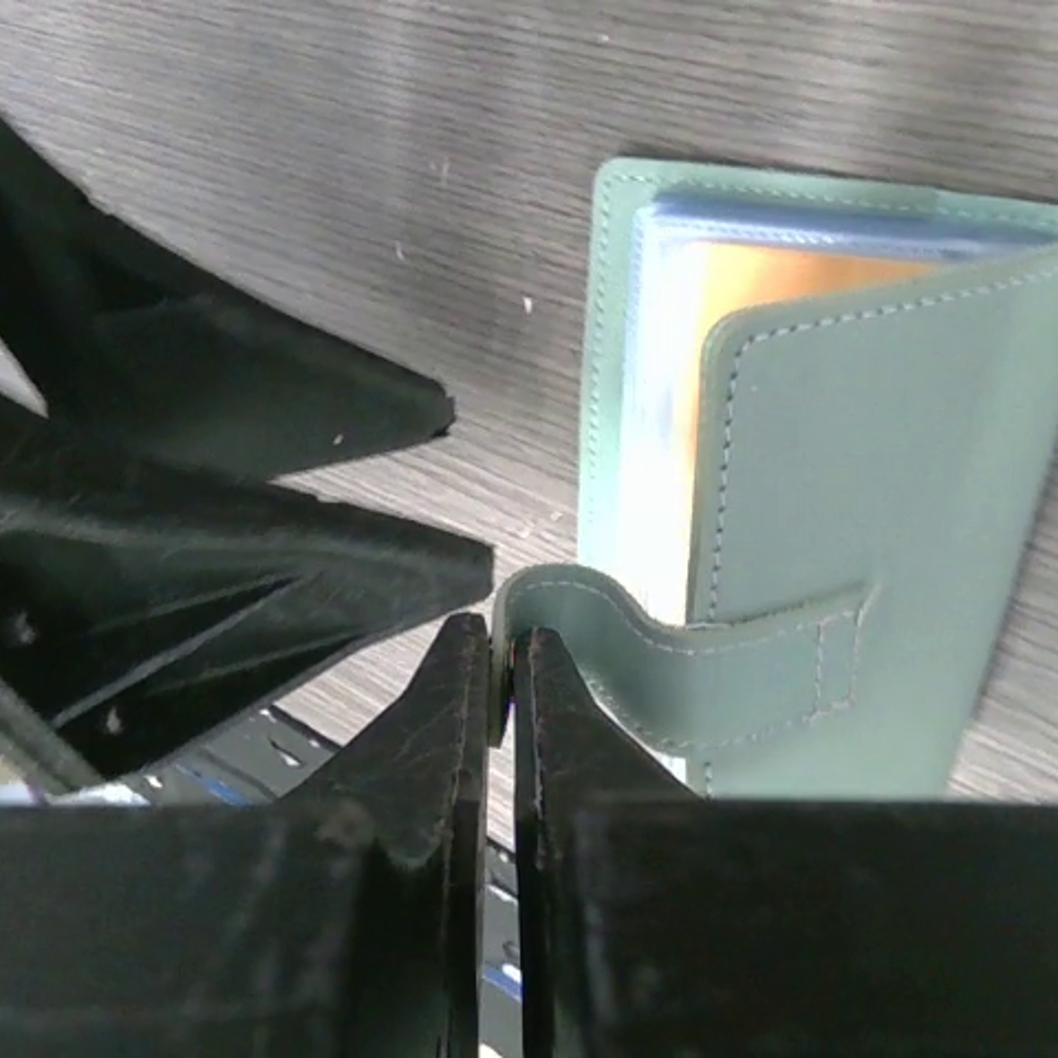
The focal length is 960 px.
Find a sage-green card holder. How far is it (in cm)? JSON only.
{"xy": [887, 391], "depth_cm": 13.0}
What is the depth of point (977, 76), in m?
0.141
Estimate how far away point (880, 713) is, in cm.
16.6
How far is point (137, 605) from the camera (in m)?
0.158
